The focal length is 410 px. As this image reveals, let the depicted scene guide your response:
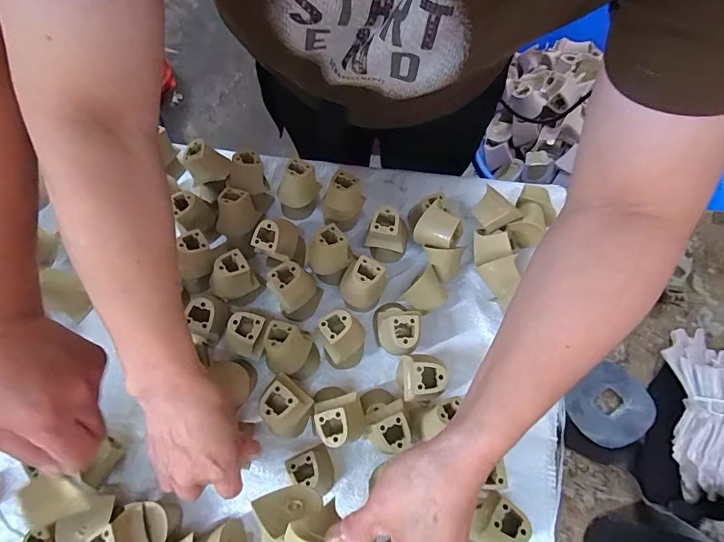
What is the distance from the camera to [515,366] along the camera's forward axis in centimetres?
25.2

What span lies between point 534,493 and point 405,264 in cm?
26.9

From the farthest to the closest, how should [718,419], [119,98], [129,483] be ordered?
[129,483] > [718,419] > [119,98]

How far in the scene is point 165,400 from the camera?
30.1cm

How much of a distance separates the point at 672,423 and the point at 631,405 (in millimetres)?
36

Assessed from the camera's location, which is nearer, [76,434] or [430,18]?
[430,18]

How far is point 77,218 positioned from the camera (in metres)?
0.250

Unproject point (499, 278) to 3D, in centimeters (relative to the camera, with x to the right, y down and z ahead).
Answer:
(14.7, 0.8, 44.1)

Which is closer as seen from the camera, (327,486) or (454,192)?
(327,486)

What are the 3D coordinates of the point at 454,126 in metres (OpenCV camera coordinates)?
(0.132, -0.206, 0.588)

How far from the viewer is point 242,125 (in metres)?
1.424

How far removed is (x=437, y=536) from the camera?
23.0 cm

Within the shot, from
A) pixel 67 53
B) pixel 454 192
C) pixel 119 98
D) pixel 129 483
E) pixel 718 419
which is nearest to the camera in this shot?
pixel 67 53

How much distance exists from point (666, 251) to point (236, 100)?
1.410 metres

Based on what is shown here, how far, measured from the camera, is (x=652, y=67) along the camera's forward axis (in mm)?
215

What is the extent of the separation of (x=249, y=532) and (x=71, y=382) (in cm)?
22.3

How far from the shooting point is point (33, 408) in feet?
0.915

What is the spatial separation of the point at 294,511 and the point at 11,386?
21.2cm

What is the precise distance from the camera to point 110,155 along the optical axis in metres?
0.249

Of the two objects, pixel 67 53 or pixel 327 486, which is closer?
pixel 67 53

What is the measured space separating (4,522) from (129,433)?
0.138 metres

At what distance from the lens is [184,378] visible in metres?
0.300

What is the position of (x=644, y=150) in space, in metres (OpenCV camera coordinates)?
(0.158, -0.067, 0.231)
